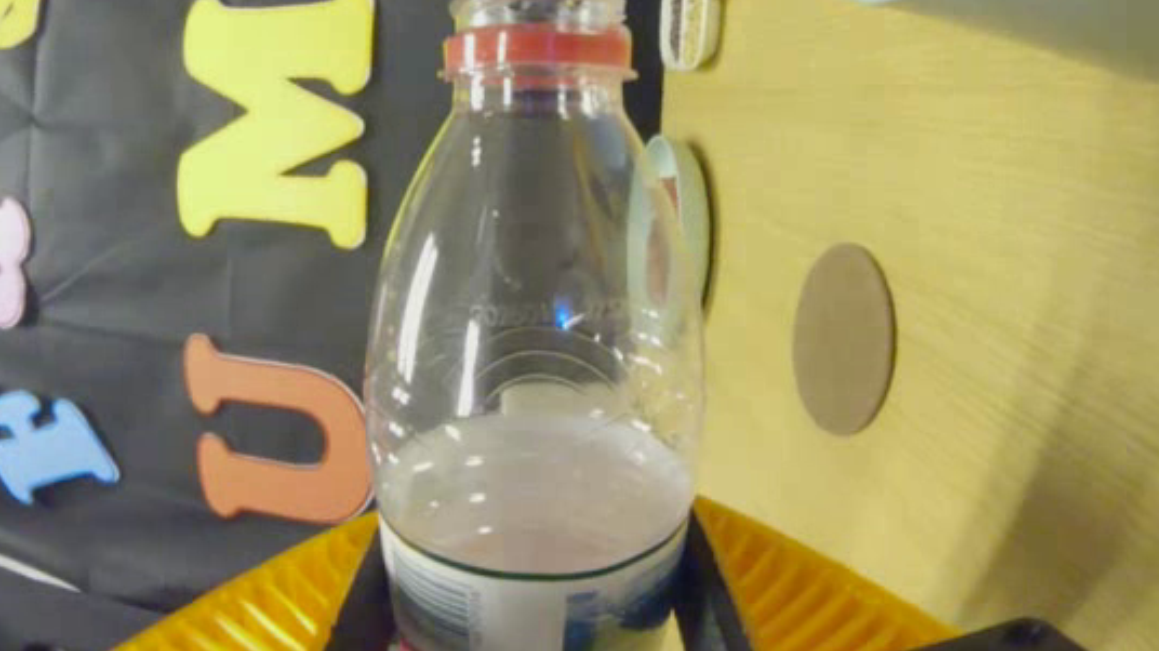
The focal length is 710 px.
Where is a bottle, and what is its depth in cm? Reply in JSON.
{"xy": [537, 360], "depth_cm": 10.2}
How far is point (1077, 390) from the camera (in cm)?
15.5
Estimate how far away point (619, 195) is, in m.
0.11
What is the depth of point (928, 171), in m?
0.25
